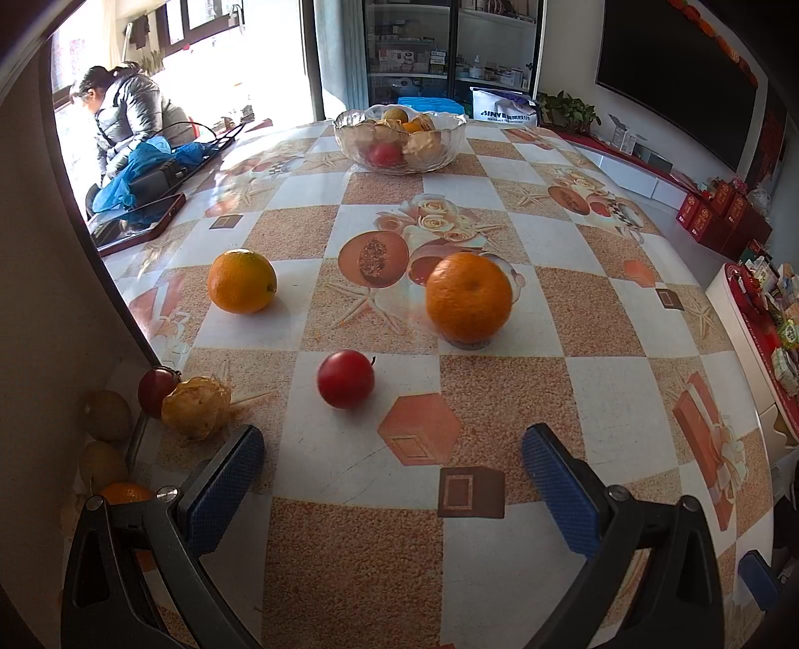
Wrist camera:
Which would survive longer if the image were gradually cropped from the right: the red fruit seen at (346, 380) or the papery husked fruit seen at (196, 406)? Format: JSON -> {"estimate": "the papery husked fruit"}
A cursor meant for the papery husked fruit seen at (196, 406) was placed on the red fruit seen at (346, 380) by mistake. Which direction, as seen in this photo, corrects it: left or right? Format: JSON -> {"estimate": "left"}
